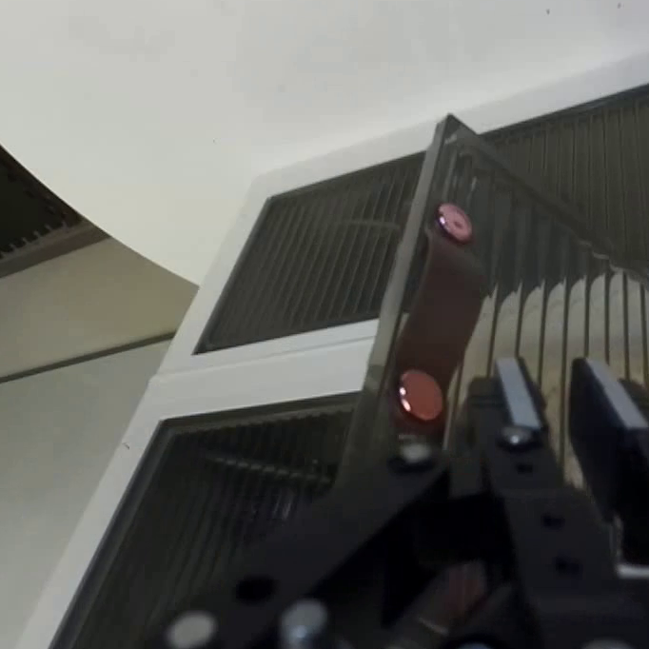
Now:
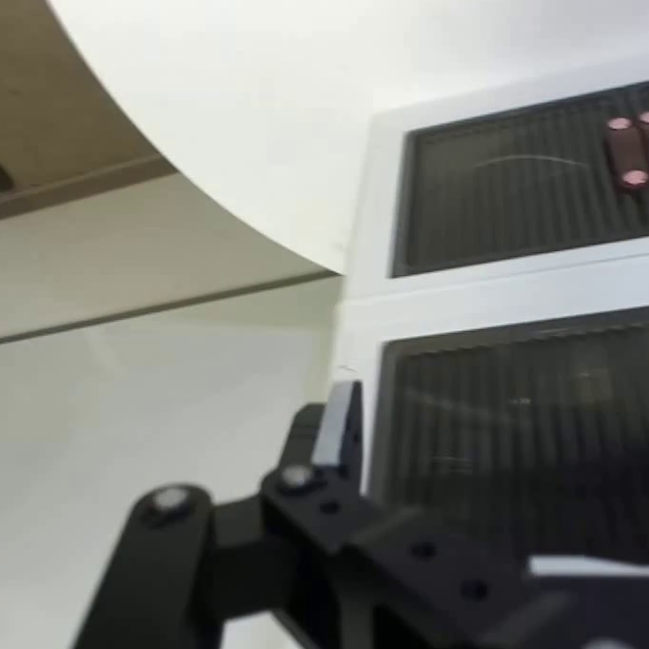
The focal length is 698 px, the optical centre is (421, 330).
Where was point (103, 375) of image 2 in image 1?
[120, 402]
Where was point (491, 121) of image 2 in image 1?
[336, 184]
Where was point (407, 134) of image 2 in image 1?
[268, 200]
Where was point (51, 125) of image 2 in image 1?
hidden
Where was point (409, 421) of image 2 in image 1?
[162, 501]
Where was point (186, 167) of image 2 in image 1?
[113, 233]
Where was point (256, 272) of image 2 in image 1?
hidden
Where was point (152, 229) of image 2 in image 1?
hidden
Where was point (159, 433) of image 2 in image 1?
hidden
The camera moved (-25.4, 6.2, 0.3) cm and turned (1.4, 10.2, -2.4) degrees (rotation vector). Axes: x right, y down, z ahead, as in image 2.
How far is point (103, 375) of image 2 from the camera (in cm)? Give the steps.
In image 1: (120, 402)
Lens distortion: small
Without the rotation = (120, 402) rotated by (-1.4, -10.2, 2.4) degrees = (-46, 411)
Parallax in x = -46 − 103 = -149 px
Pixels from centre = -46 − 421 = -467 px
Depth = (focal length × move right − pixels from centre × move ahead) / parallax = (698 × (-25.4) − (-467) × 0.3) / (-149) = (-17729.2 − (-140.1)) / (-149) = -17589.1 / (-149) = 118.0 cm
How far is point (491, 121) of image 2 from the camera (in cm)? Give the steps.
In image 1: (336, 184)
Lens distortion: small
Without the rotation = (336, 184) rotated by (-1.4, -10.2, 2.4) degrees = (213, 190)
Parallax in x = 213 − 491 = -278 px
Pixels from centre = 213 − 421 = -208 px
Depth = (focal length × move right − pixels from centre × move ahead) / parallax = (698 × (-25.4) − (-208) × 0.3) / (-278) = (-17729.2 − (-62.4)) / (-278) = -17666.8 / (-278) = 63.5 cm
